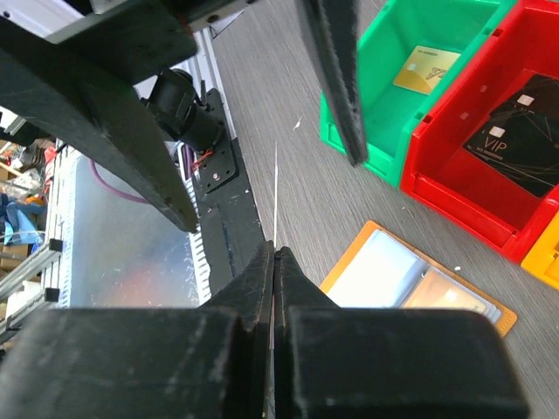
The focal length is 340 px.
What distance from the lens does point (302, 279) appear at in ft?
0.33

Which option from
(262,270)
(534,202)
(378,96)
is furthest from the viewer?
(378,96)

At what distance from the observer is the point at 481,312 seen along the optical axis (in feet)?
0.93

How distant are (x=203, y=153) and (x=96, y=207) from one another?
0.33 m

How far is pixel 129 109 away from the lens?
0.489 feet

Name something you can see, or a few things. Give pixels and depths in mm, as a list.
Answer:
- small green plastic bin [376,131]: 402 mm
- red bin [463,183]: 331 mm

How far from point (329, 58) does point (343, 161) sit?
1.013ft

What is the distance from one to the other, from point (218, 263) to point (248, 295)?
0.40m

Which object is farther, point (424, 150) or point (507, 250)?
point (424, 150)

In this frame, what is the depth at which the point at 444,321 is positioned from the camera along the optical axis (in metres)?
0.03

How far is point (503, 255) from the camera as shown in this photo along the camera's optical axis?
0.28 m

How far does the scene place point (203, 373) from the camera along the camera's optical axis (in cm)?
3.1

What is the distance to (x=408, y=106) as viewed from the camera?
0.39 metres

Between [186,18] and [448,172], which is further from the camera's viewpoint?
[448,172]

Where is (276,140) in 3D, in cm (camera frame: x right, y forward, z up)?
(-0.6, 49.3, 9.9)

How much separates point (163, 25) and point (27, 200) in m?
3.53

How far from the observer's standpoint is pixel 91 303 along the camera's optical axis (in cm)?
62.6

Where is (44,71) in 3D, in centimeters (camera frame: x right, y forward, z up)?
(-7.3, 10.4, 4.3)
